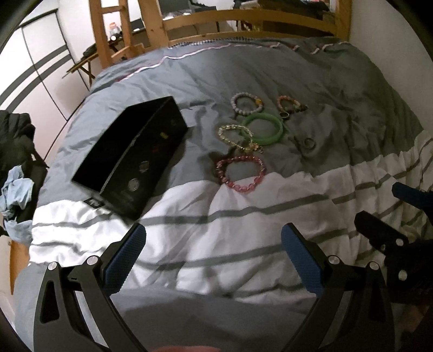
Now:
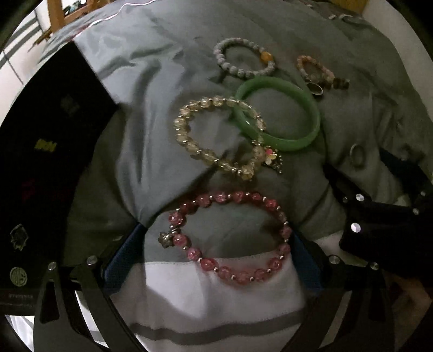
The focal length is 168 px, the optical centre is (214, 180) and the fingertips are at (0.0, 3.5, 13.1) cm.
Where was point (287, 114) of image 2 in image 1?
[266, 129]
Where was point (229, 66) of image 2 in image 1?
[238, 110]
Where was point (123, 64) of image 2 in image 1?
[186, 108]
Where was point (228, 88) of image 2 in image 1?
[238, 121]
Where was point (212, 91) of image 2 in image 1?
[231, 122]
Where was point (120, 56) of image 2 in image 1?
[182, 102]
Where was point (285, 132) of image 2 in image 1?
[264, 136]
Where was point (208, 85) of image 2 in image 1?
[229, 120]
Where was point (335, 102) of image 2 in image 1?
[296, 119]
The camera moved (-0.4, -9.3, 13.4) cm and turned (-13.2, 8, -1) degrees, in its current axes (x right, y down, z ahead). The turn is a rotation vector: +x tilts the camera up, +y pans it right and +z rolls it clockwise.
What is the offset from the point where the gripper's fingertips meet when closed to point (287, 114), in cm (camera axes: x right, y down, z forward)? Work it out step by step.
In image 1: (266, 129)
Lens distortion: noticeable, but triangulation still works here
Corrected for the turn = (266, 129) rotated by (13.2, -8, 1) degrees = (246, 86)
Parallax in x = 246 - 287 = -41 px
Pixels from centre = 246 - 214 = 32 px
Depth = (focal length × move right - pixels from centre × move ahead) / parallax = (168 × (-0.4) - 32 × 13.4) / (-41) = (-67.2 - 428.8) / (-41) = -496 / (-41) = 12.1 cm
Right of the camera ≈ 6.0 cm
Down from the camera ≈ -5.5 cm
From the fingertips = (right, down, depth) - fingertips = (6.0, -5.5, 12.1) - (0.0, 3.5, 13.1) = (6.0, -9.0, -1.0) cm
Between the fingers? no
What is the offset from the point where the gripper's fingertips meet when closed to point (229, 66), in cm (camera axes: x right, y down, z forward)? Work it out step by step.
In image 1: (238, 110)
Lens distortion: too large to triangulate
Depth by eye ≈ 12.3 cm
Right of the camera ≈ 1.3 cm
Down from the camera ≈ -10.0 cm
From the fingertips = (right, down, depth) - fingertips = (1.3, -10.0, 12.3) - (0.0, 3.5, 13.1) = (1.3, -13.5, -0.8) cm
Between the fingers? no
